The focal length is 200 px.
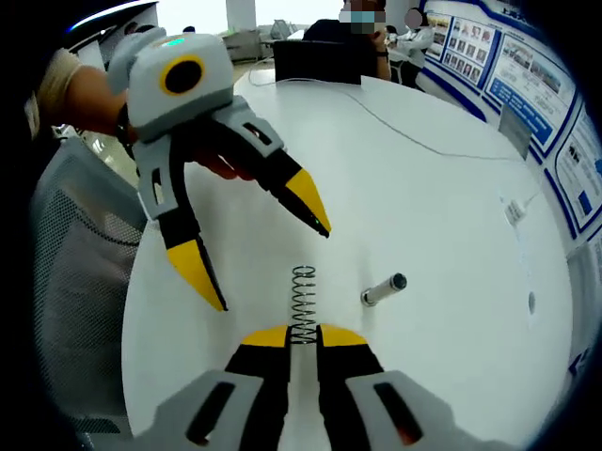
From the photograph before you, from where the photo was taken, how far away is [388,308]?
15.8cm

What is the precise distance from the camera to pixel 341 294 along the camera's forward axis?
0.164 metres

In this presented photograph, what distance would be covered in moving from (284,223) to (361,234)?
78mm

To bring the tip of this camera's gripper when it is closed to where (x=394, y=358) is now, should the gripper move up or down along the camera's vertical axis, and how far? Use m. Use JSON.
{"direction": "down", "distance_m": 0.050}

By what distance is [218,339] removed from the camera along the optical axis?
139mm

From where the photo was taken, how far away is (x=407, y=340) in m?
0.143

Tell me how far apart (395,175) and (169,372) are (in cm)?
34.3

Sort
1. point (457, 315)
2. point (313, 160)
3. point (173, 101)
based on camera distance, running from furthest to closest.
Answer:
1. point (313, 160)
2. point (457, 315)
3. point (173, 101)

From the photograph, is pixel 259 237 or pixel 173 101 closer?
pixel 173 101

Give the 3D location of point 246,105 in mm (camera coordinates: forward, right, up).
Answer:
(130, -46, 101)

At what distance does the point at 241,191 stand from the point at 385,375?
0.212m

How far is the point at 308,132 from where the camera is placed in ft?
0.888

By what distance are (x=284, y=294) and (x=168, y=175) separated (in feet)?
0.421

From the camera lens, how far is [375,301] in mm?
148

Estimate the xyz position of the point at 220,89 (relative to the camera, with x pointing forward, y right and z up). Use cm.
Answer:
(9.9, -5.6, 9.6)

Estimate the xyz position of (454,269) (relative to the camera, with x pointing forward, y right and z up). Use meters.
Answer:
(0.177, 0.172, -0.042)

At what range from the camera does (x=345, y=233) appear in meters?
0.192

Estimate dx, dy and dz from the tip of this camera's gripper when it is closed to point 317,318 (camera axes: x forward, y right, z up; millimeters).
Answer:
(28, 7, -9)

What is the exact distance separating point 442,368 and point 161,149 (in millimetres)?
304

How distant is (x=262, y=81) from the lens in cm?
39.5

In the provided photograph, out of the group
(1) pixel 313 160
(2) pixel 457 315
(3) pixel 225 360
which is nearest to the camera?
(3) pixel 225 360

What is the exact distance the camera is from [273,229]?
0.191 meters

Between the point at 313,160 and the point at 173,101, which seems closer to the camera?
the point at 173,101

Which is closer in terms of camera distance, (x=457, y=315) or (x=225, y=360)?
(x=225, y=360)

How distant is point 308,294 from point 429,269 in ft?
0.427

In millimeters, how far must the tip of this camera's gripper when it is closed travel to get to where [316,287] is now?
44

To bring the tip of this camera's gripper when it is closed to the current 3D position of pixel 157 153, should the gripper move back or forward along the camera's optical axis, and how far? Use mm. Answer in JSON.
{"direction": "back", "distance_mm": 27}
